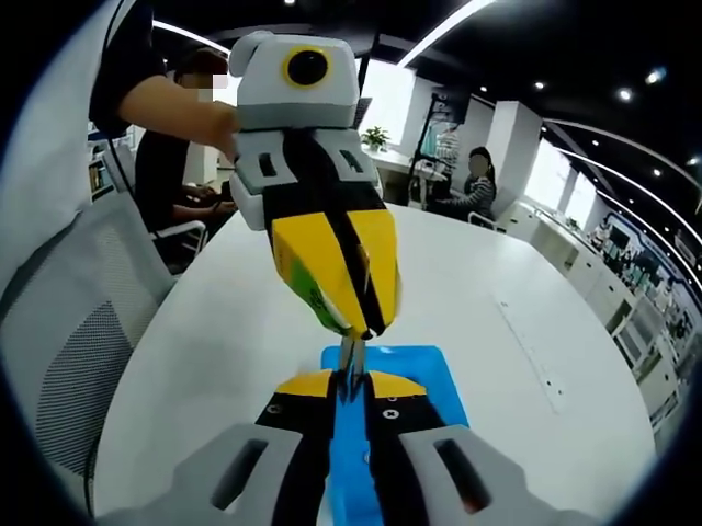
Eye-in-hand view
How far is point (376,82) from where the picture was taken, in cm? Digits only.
320.7

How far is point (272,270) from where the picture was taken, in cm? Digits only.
35.3

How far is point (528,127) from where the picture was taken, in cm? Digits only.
268.4

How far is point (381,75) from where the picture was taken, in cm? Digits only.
311.4

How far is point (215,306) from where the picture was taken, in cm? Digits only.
26.3

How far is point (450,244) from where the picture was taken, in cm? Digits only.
59.2

